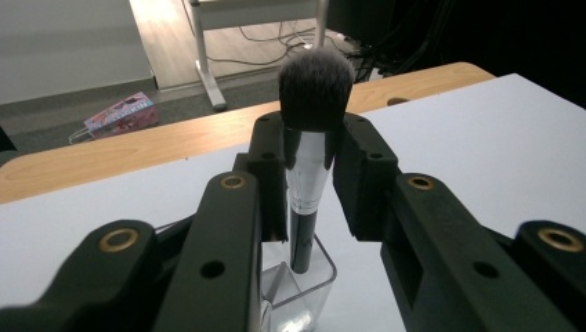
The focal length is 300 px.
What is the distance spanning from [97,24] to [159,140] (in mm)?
1347

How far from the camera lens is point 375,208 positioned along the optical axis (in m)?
0.090

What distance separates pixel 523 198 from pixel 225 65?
6.171 ft

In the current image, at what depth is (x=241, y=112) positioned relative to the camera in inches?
17.91

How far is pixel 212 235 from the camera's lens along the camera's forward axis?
6.0cm

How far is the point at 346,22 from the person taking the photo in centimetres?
190.7

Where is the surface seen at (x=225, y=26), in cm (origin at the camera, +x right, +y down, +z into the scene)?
(-35.1, -72.6, 156.0)

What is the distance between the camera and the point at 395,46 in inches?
68.33

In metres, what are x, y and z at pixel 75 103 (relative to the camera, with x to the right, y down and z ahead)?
(-1.077, -0.312, 1.471)

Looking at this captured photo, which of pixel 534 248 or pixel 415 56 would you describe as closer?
pixel 534 248

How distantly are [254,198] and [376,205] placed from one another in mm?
39

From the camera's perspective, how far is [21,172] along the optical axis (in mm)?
348

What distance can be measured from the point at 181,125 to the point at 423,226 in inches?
16.24

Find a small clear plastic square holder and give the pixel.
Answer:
(304, 287)

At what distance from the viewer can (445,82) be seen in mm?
564

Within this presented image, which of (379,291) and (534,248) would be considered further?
(379,291)

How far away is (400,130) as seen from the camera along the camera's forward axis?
41.0 centimetres

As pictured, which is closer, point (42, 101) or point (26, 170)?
point (26, 170)
